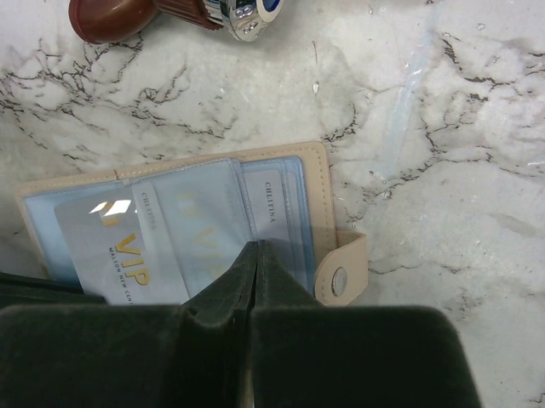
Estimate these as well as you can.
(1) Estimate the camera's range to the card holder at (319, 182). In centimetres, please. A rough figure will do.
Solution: 15 centimeters.
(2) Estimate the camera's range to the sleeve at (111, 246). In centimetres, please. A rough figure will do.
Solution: 17 centimeters.
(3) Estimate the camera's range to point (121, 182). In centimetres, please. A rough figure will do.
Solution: 16 centimeters.
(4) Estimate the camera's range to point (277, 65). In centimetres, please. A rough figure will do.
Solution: 14 centimeters.
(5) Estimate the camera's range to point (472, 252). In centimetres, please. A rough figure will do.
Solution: 14 centimeters.
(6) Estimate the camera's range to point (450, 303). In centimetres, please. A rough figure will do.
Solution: 15 centimeters.
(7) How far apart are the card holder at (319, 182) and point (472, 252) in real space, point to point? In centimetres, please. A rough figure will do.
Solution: 7 centimeters.
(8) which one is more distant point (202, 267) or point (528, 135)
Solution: Point (202, 267).
